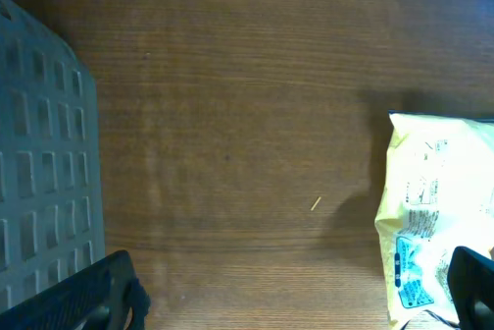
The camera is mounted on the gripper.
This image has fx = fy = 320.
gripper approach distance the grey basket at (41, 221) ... 10 centimeters
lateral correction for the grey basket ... 17 centimeters left
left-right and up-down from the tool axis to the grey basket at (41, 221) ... 17 centimeters left / 6 centimeters down
